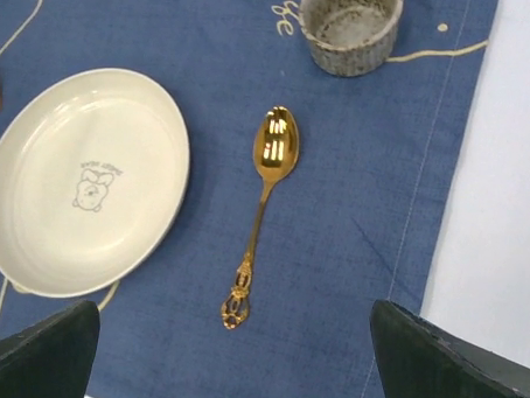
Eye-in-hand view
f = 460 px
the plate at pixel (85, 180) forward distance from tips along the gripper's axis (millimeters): 219
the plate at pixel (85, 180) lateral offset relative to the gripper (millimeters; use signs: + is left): 133
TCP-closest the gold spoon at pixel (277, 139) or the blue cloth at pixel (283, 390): blue cloth
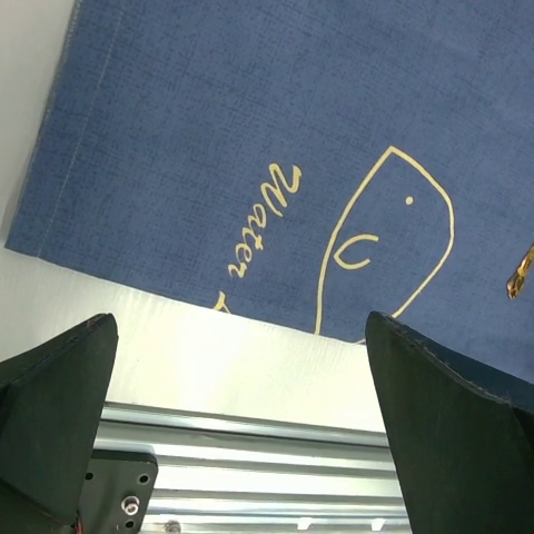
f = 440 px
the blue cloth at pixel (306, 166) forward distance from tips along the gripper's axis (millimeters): 166
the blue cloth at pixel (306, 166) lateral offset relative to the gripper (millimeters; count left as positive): -45
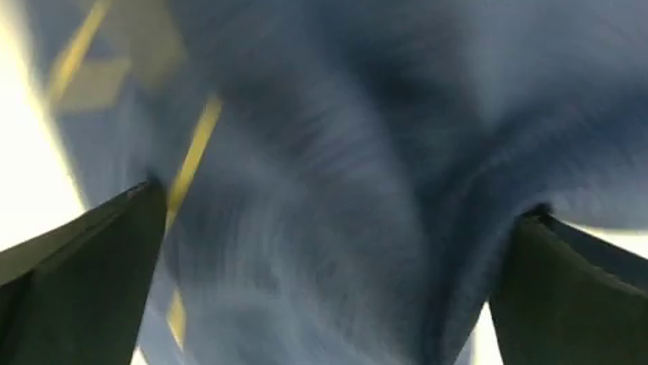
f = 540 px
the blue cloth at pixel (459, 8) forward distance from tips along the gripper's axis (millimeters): 16
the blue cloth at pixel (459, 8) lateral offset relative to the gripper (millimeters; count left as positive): -32
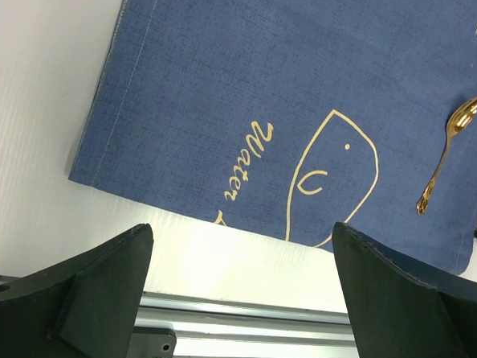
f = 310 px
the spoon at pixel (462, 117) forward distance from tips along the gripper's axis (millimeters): 252
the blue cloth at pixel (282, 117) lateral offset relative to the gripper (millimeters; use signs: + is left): -41
